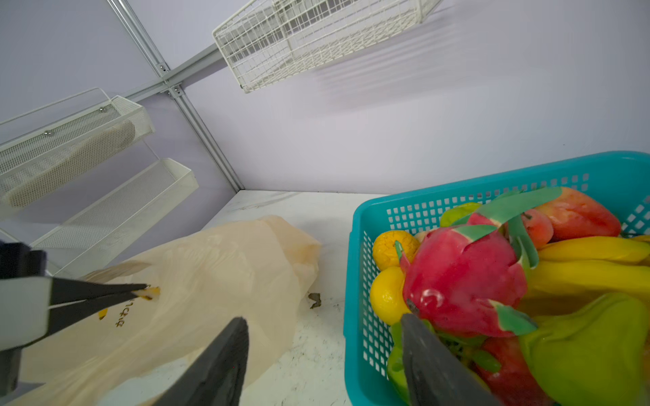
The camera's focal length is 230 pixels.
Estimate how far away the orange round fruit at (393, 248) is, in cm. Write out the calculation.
Physical span ≈ 6.4 cm
Edge pixels: (373, 256), (416, 239)
Span in pixels = √((416 - 373)² + (256 - 239)²) = 46 px
Depth = focal length × physical span / span in pixels = 230 × 6.4 / 46 = 32.0 cm
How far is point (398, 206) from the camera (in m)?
0.360
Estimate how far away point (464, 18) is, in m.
0.310
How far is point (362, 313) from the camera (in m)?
0.255
